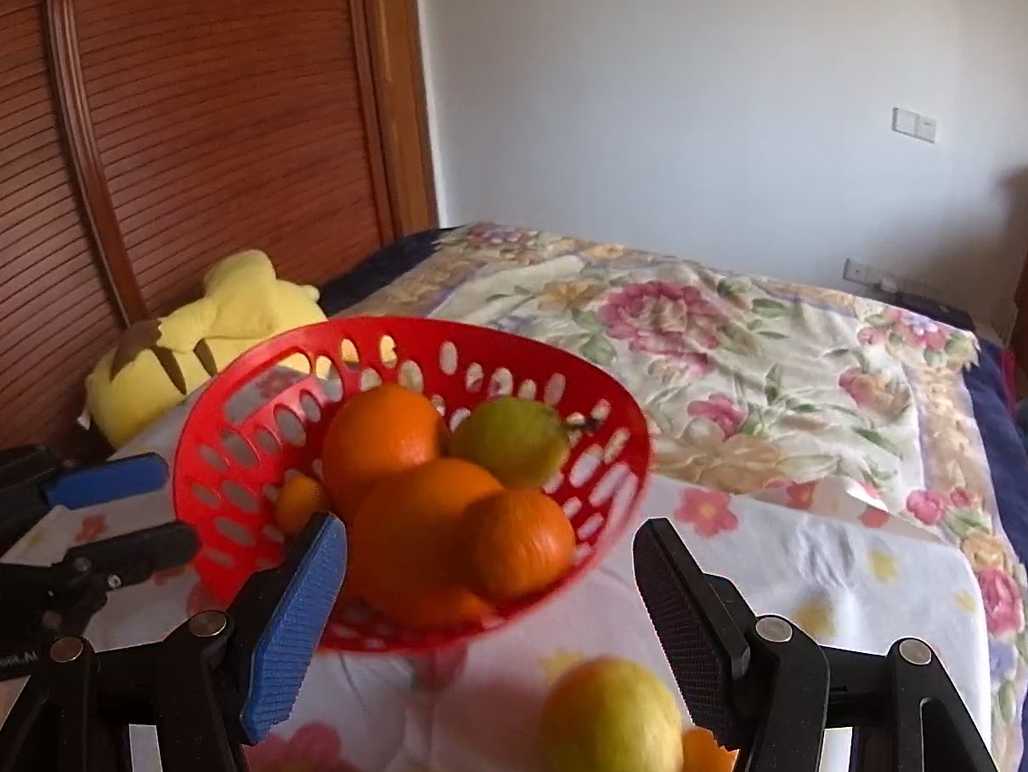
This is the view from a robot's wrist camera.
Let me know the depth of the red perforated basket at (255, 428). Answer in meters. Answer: Around 0.298 m.
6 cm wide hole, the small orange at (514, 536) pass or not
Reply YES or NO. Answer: YES.
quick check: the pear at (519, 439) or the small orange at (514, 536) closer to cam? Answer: The small orange, by the look of it.
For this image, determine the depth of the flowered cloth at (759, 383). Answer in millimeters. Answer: I'd say 827 mm.
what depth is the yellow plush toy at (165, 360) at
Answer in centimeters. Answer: Maybe 59.0 cm.
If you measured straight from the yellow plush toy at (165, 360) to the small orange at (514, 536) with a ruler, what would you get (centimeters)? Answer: It comes to 60.8 cm.
